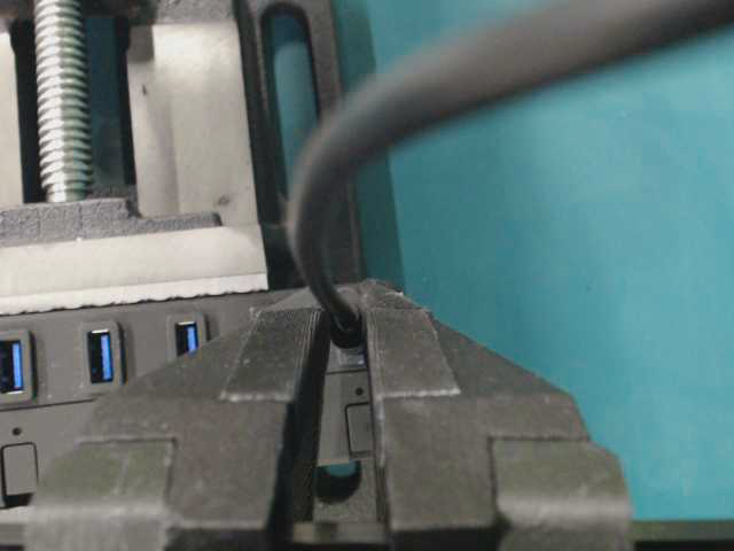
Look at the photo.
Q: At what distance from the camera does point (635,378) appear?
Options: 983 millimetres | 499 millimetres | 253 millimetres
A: 253 millimetres
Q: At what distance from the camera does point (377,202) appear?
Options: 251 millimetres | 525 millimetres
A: 251 millimetres
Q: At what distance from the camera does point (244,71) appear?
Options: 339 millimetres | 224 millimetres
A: 224 millimetres
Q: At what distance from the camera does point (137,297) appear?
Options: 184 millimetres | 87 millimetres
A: 184 millimetres
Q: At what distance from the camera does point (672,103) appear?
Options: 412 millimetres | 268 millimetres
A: 268 millimetres
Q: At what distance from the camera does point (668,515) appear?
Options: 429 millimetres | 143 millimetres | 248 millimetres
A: 248 millimetres
